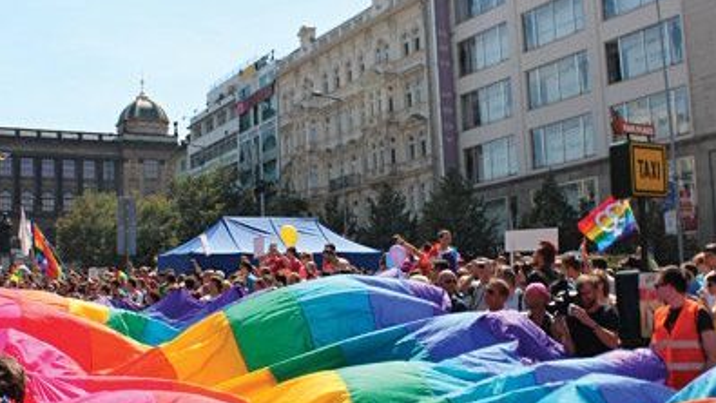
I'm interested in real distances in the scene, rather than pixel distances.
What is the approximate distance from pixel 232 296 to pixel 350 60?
51681 millimetres

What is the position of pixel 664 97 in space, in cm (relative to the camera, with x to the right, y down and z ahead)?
(1335, -453, 4161)

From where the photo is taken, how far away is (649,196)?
39.4 ft

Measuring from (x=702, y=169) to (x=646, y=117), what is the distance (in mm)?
3844

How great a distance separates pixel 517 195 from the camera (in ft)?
162

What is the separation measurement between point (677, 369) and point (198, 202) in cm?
6175

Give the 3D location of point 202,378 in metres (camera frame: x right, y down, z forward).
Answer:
(-1.42, 1.61, 8.53)

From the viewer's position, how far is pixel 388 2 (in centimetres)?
5979

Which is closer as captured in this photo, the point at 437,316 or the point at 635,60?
the point at 437,316

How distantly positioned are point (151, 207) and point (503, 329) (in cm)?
6816

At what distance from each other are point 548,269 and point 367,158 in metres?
52.8

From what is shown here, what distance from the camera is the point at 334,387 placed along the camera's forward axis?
642 cm

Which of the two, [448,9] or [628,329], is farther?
[448,9]

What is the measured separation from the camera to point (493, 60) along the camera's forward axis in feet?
169

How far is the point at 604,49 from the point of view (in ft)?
145

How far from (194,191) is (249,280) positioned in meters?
52.3

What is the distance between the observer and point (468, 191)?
157ft

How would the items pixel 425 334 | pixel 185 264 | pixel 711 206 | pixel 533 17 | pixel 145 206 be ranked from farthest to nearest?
1. pixel 145 206
2. pixel 533 17
3. pixel 711 206
4. pixel 185 264
5. pixel 425 334

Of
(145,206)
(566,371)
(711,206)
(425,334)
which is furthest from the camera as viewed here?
(145,206)

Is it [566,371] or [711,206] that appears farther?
[711,206]

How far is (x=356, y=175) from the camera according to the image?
65234 millimetres

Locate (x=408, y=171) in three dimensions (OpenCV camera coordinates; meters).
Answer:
(3.12, -1.83, 58.33)

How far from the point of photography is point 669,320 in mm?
7371
